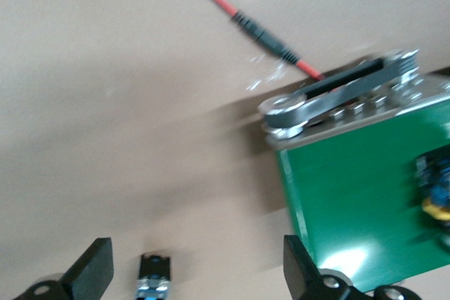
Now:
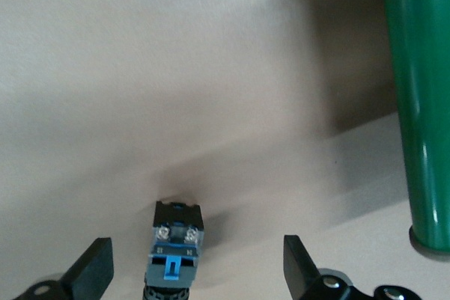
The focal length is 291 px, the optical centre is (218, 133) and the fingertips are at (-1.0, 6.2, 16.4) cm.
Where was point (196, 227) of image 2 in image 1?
[166, 277]
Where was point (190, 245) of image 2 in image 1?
[162, 291]
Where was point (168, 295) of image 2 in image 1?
out of view
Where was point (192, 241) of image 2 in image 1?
[163, 288]
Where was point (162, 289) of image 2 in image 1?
out of view
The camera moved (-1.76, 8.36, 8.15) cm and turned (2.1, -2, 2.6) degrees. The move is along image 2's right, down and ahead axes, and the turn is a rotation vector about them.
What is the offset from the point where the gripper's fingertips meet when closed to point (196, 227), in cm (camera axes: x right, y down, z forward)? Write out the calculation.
Match in image 1: (166, 277)
Lens distortion: small
Corrected for the turn = (166, 277) rotated by (-2.1, 2, -2.6) degrees = (182, 292)
Shift in y = 292 - 227 = 65 px
Pixels from centre = 292 - 133 = 159 px
Depth = (focal length · move down - pixels from centre · move ahead) / shift = (291 · 8.36 - 159 · 8.15) / 65 = (2432.76 - 1295.85) / 65 = 1136.91 / 65 = 17.5 cm
Right of the camera = (x - centre x) · depth / focal length = (196 - 218) · 17.5 / 291 = -1.3 cm
Down from the camera = (y - centre y) · depth / focal length = (227 - 133) · 17.5 / 291 = 5.7 cm
From the fingertips = (right, down, depth) - fingertips = (-1.3, 5.7, 17.5) - (-1.0, 6.2, 16.4) = (-0.3, -0.5, 1.1) cm
Would the fingertips close on that exact spot? maybe
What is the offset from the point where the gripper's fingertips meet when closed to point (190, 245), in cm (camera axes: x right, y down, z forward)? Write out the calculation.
Match in image 1: (162, 291)
Lens distortion: small
Corrected for the turn = (162, 291) rotated by (-2.1, 2, -2.6) degrees = (179, 306)
Shift in y = 306 - 245 = 61 px
Pixels from centre = 306 - 133 = 173 px
Depth = (focal length · move down - pixels from centre · move ahead) / shift = (291 · 8.36 - 173 · 8.15) / 61 = (2432.76 - 1409.95) / 61 = 1022.81 / 61 = 16.8 cm
Right of the camera = (x - centre x) · depth / focal length = (190 - 218) · 16.8 / 291 = -1.6 cm
Down from the camera = (y - centre y) · depth / focal length = (245 - 133) · 16.8 / 291 = 6.5 cm
From the fingertips = (right, down, depth) - fingertips = (-1.6, 6.5, 16.8) - (-1.0, 6.2, 16.4) = (-0.6, 0.3, 0.4) cm
Would the fingertips close on that exact spot? yes
